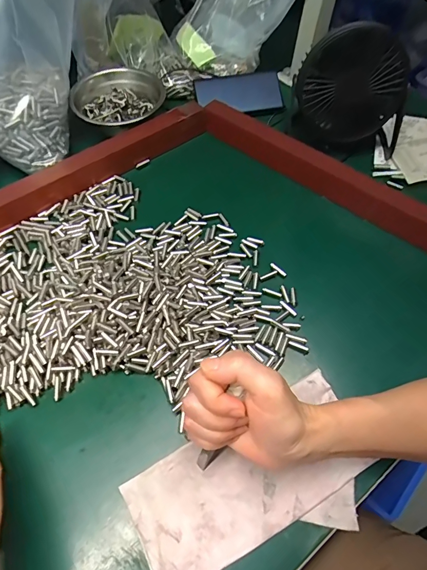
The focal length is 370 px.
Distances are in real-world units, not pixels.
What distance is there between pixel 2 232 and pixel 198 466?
0.341 metres

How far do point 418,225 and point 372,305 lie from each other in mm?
188

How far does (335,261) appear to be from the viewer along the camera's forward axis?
1.763 ft

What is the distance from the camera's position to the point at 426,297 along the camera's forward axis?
0.480 meters

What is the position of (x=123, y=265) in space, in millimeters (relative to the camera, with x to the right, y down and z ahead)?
(-96, -21, 394)

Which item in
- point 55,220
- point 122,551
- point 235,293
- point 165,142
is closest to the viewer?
point 122,551

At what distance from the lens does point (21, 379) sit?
0.336m

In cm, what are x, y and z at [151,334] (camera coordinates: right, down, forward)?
(-5.9, 4.8, 35.4)

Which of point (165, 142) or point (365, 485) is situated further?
point (165, 142)

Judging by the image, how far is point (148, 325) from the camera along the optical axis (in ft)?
1.174

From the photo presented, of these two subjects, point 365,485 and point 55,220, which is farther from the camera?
point 55,220

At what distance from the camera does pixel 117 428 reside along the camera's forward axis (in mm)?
325

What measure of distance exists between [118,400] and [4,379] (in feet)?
0.345

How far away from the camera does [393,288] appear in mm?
502

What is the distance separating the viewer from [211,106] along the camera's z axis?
0.519 metres

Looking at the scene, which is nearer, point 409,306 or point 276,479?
point 276,479

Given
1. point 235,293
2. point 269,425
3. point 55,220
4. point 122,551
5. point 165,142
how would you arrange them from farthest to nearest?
point 165,142 → point 55,220 → point 235,293 → point 122,551 → point 269,425

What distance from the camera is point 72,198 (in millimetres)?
462

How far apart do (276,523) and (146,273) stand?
25.3cm

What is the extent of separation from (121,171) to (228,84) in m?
0.260

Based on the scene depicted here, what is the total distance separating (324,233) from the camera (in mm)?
515

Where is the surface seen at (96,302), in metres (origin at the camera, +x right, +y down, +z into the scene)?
(-0.114, 0.017, 0.360)

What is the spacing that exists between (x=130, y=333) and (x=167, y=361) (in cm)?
4.5
